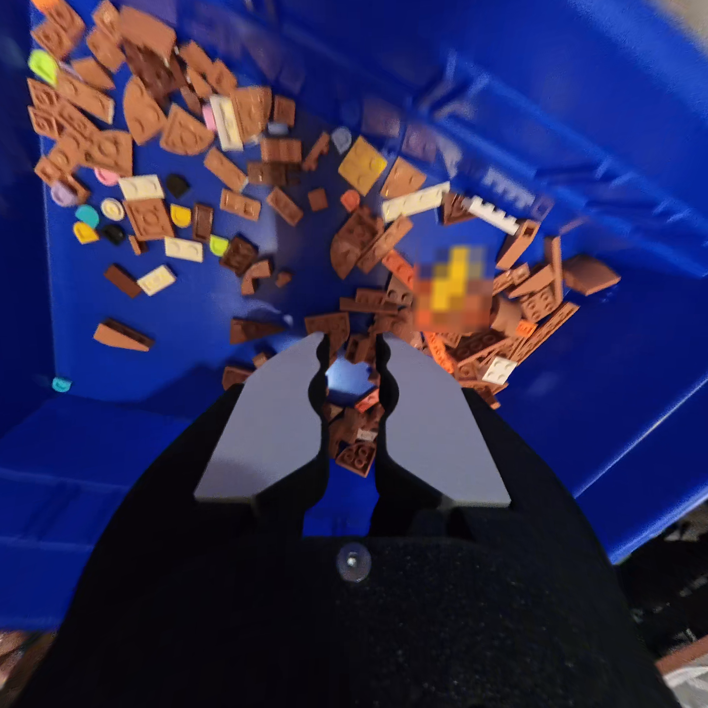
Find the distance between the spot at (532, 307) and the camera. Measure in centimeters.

16.9

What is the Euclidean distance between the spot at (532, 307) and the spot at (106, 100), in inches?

8.4

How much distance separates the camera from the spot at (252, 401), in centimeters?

8.8

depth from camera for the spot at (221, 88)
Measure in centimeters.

11.3

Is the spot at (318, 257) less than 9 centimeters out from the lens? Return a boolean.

False

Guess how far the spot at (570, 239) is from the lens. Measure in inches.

5.9

